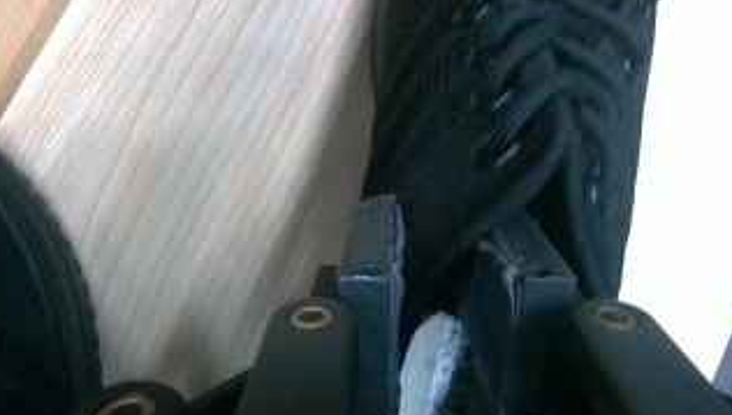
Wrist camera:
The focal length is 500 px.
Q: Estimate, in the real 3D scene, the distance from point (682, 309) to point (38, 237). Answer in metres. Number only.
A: 0.243
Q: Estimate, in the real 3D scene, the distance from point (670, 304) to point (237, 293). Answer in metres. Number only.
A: 0.174
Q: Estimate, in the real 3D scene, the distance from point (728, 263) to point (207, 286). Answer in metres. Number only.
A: 0.212
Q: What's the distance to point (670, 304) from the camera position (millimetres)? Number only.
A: 199
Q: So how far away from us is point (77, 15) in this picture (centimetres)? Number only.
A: 19.7
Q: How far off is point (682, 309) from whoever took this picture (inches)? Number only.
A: 7.9
